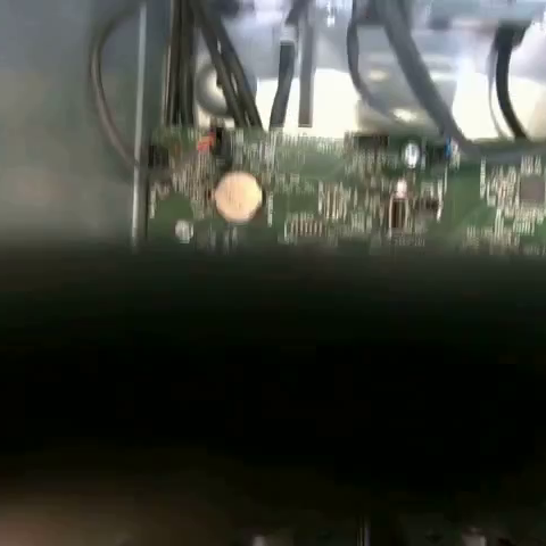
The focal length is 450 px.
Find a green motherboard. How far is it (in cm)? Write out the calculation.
Pixel: (358, 192)
Edge pixels: (422, 248), (427, 141)
Apparent span = √((427 - 422)² + (248 - 141)²) = 107 px
Real span ≈ 4.5 cm
Depth = focal length × real span / apparent span = 450 × 4.5 / 107 = 18.9 cm
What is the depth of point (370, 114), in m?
0.203
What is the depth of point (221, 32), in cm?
19.7
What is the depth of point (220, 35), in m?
0.197
